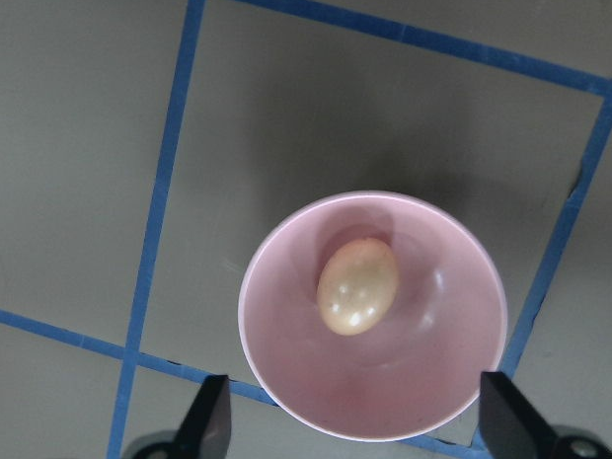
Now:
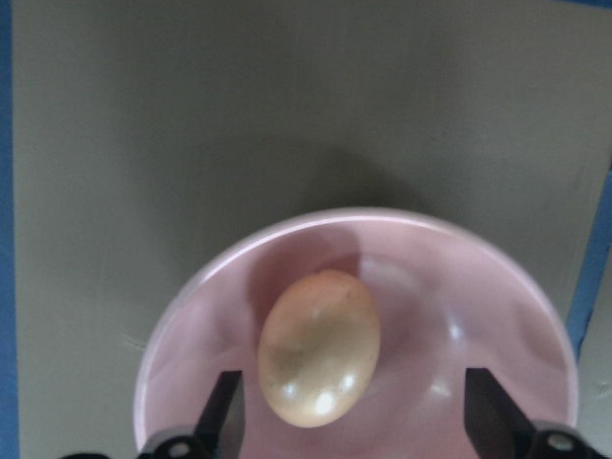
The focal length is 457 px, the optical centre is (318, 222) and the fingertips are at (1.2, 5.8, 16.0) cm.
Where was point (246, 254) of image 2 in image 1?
[317, 211]
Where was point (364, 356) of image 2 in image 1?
[385, 295]
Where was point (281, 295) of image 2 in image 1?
[338, 249]
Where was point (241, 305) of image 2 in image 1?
[310, 249]
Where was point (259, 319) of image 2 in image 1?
[321, 262]
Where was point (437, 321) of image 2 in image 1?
[433, 279]
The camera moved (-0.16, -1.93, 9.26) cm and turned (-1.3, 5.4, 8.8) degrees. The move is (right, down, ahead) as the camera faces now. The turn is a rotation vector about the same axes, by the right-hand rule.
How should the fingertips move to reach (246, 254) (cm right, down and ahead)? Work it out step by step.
In image 1: (317, 211)
Lens distortion: small
With the camera's turn undone = (317, 211) rotated by (1.3, -5.4, -8.8) degrees = (271, 204)
Disparity in y = 204 - 254 = -50 px
Pixels from centre = 204 - 222 = -18 px
Depth = (focal length · move down - pixels from centre · move ahead) / disparity = (457 · (-1.93) - (-18) · 9.26) / (-50) = (-882.01 - (-166.68)) / (-50) = -715.33 / (-50) = 14.3 cm
Right of the camera = (x - centre x) · depth / focal length = (246 - 318) · 14.3 / 457 = -2.3 cm
Down from the camera = (y - centre y) · depth / focal length = (254 - 222) · 14.3 / 457 = 1.0 cm
Offset = (right, down, depth) - fingertips = (-2.3, 1.0, 14.3) - (1.2, 5.8, 16.0) = (-3.5, -4.8, -1.7) cm
Between the fingers? no
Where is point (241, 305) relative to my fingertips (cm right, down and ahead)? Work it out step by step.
In image 1: (310, 249)
Lens distortion: small
With the camera's turn undone = (310, 249) rotated by (1.3, -5.4, -8.8) degrees = (270, 243)
Disparity in y = 243 - 305 = -62 px
Pixels from centre = 243 - 222 = 21 px
Depth = (focal length · move down - pixels from centre · move ahead) / disparity = (457 · (-1.93) - 21 · 9.26) / (-62) = (-882.01 - 194.46) / (-62) = -1076.47 / (-62) = 17.4 cm
Right of the camera = (x - centre x) · depth / focal length = (241 - 318) · 17.4 / 457 = -2.9 cm
Down from the camera = (y - centre y) · depth / focal length = (305 - 222) · 17.4 / 457 = 3.2 cm
Offset = (right, down, depth) - fingertips = (-2.9, 3.2, 17.4) - (1.2, 5.8, 16.0) = (-4.1, -2.6, 1.4) cm
Between the fingers? no
